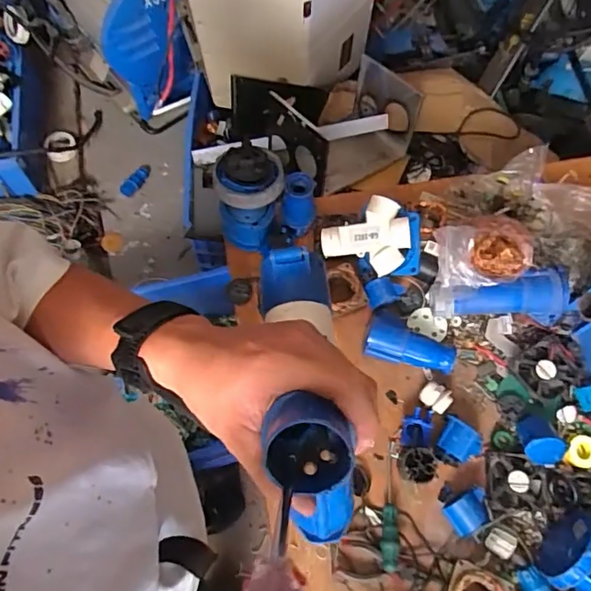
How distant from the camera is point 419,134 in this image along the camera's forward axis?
1.427m

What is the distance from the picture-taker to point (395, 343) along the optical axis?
0.837 meters

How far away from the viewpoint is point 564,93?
1479 mm

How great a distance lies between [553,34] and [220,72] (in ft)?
3.061

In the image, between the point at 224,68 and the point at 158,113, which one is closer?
the point at 224,68

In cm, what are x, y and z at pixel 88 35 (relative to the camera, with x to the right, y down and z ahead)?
(-62.4, -78.5, 156.8)

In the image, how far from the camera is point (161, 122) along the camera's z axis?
72.35 inches

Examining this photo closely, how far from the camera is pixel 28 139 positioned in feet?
6.134

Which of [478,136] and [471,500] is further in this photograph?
[478,136]

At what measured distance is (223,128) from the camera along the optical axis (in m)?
1.589

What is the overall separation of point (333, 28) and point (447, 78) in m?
0.387

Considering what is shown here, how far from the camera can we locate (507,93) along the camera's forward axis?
1718 mm

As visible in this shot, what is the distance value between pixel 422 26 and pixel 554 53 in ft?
1.461

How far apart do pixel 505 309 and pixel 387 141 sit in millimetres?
675

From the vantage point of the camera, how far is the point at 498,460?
79.0 cm

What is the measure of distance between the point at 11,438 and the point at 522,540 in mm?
731

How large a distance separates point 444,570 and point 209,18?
1197mm

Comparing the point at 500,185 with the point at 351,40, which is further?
the point at 351,40

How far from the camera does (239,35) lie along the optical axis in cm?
122.8

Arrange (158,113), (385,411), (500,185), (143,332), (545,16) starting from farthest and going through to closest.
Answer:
(158,113), (545,16), (500,185), (385,411), (143,332)

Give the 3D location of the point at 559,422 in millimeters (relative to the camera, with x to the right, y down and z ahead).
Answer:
(408, 197, 804)

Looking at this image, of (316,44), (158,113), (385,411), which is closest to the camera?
(385,411)

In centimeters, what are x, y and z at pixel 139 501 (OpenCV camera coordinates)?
(-13.7, 18.1, 45.8)
